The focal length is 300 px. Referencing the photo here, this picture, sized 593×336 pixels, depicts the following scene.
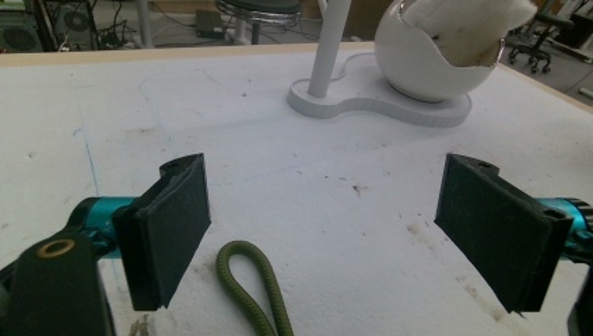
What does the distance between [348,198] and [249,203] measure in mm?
76

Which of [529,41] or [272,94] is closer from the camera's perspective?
[272,94]

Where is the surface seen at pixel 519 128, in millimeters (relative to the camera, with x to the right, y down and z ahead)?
(287, -52, 388)

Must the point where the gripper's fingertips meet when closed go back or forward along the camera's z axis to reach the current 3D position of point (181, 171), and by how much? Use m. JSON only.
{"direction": "back", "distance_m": 0.023}

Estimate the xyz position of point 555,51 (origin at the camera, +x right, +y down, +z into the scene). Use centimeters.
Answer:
(305.0, -137.7, 354.6)

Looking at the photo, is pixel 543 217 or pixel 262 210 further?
pixel 262 210

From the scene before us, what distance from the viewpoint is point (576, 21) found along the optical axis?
330.4cm

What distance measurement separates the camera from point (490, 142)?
13.59 inches

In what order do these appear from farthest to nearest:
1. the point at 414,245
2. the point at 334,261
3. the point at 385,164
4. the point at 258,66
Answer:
the point at 258,66 → the point at 385,164 → the point at 414,245 → the point at 334,261

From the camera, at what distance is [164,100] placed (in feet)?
0.933

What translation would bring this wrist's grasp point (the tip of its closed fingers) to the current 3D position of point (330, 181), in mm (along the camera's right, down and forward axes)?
(18, 3, 130)

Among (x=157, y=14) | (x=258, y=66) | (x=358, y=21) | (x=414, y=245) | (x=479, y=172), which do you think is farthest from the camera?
(x=358, y=21)

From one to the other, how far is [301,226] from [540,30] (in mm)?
4436

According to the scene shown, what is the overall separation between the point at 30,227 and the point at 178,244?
14.5 centimetres

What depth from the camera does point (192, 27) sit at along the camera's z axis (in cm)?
217.0

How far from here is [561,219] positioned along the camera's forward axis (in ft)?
0.208

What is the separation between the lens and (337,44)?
286 millimetres

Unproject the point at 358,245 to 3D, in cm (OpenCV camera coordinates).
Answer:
(4.1, 5.1, 20.2)

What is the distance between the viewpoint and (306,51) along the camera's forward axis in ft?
1.466

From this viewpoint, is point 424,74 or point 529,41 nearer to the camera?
point 424,74

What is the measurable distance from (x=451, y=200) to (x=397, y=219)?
0.436 ft

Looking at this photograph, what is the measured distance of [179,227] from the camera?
8.3cm

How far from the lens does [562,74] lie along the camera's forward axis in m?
3.069

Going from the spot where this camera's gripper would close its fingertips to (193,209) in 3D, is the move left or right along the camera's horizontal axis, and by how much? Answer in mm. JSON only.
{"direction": "left", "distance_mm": 41}

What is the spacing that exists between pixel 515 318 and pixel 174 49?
409mm

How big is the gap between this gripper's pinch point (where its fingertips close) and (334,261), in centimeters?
9.2

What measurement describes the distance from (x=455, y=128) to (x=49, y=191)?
1.254 feet
